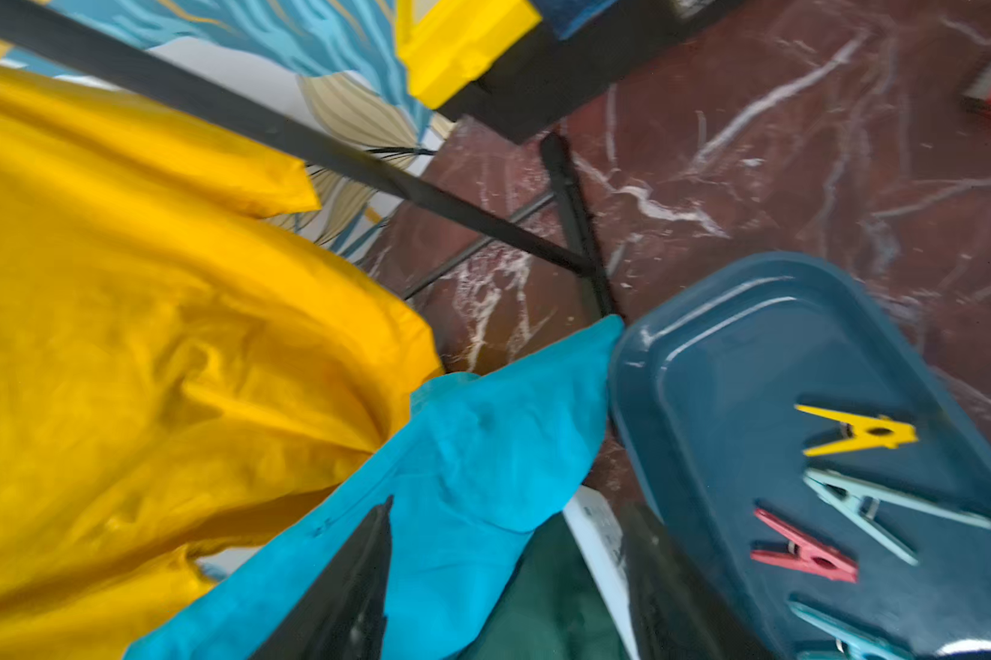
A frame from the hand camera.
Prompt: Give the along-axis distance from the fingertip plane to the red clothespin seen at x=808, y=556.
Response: 0.10 m

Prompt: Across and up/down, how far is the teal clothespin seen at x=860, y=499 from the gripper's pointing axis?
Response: right: 0.21 m; down: 0.12 m

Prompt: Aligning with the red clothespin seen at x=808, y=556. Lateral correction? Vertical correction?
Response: right: 0.19 m; down: 0.16 m

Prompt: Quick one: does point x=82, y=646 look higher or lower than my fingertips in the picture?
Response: lower

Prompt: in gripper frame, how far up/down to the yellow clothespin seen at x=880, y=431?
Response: down: 0.09 m

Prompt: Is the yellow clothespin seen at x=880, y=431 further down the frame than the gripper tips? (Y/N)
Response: N

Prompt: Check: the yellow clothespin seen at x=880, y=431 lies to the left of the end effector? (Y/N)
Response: N

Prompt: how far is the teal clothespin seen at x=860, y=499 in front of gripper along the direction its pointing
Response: 0.11 m

